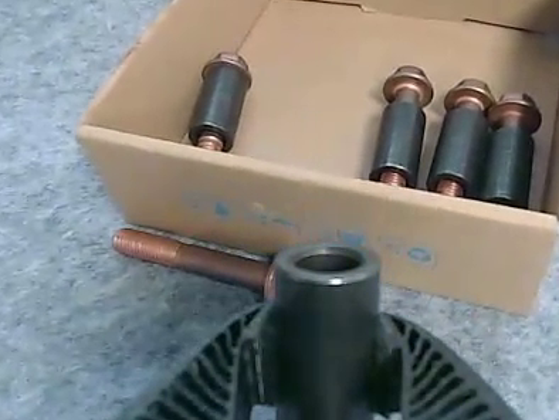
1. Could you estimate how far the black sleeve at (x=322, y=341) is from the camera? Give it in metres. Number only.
0.102
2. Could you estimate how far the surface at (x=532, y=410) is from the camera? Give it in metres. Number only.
0.186
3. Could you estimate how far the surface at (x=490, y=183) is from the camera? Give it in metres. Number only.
0.220
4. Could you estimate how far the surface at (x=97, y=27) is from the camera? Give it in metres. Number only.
0.336
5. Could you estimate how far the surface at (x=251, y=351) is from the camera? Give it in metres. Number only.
0.109
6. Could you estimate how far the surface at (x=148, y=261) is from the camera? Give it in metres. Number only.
0.241
